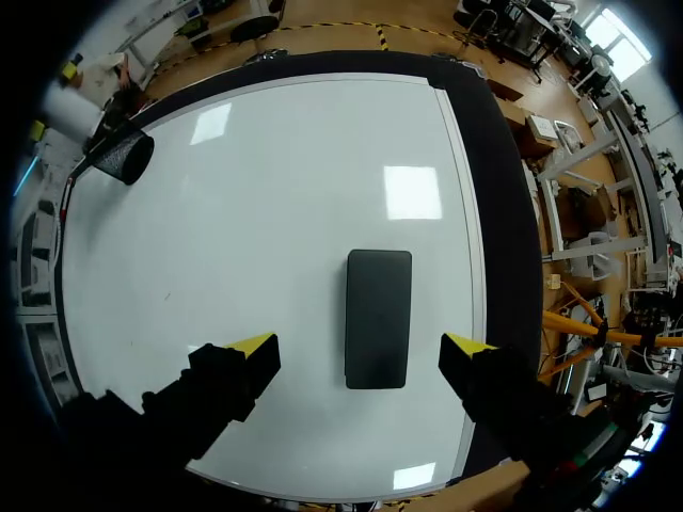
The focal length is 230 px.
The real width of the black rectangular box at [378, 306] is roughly 0.046 meters.
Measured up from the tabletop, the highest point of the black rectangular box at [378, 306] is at 0.041 meters.
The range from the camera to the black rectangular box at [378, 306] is 0.158 meters.
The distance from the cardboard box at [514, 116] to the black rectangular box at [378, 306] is 1.320 meters.
